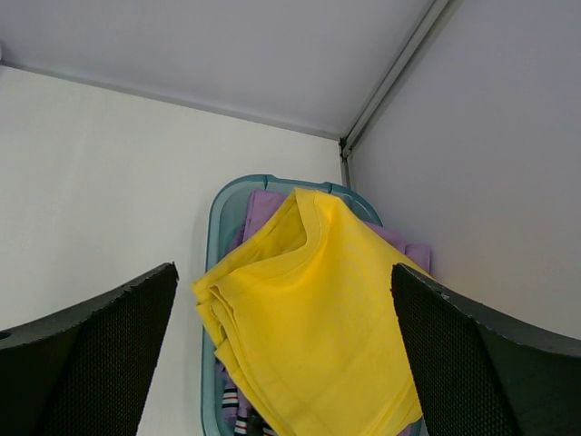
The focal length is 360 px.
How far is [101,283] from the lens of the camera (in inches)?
17.50

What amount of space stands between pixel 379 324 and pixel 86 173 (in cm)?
44.9

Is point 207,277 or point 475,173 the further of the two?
point 475,173

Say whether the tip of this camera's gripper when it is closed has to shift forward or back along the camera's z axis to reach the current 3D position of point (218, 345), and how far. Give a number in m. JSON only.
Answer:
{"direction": "forward", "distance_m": 0.215}

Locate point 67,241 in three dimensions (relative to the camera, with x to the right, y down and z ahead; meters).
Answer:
(-0.289, 0.026, 0.457)

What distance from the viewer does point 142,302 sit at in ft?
0.384

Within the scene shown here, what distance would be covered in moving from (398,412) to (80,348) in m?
0.339

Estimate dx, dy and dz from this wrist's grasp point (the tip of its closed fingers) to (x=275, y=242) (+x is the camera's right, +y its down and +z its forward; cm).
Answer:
(-1.6, 0.8, 32.1)

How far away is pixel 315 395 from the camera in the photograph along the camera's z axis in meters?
0.356

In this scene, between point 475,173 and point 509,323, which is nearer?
point 509,323

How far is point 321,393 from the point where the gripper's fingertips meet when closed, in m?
0.261

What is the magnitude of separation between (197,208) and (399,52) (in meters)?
0.413

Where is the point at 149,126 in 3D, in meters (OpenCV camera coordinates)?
(-0.234, -0.156, 0.587)

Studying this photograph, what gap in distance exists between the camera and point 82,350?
84 millimetres

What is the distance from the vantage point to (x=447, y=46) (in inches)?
19.72

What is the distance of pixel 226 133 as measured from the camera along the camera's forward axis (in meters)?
0.631

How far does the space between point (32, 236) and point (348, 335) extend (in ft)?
1.339

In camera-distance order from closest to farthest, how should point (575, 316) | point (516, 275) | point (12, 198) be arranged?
point (575, 316) → point (516, 275) → point (12, 198)

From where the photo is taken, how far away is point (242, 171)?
0.601 meters

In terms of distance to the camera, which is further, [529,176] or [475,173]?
[475,173]

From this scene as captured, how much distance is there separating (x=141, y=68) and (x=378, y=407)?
2.006 ft

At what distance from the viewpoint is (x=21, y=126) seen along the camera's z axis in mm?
516

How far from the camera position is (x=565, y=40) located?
0.337 metres

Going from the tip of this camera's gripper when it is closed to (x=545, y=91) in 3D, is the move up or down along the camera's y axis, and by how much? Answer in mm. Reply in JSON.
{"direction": "up", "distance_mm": 149}

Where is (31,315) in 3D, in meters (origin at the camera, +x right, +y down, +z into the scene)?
(-0.298, 0.109, 0.404)

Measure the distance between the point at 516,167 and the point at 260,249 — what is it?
0.307m

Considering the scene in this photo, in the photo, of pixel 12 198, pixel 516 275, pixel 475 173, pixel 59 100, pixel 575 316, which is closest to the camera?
pixel 575 316
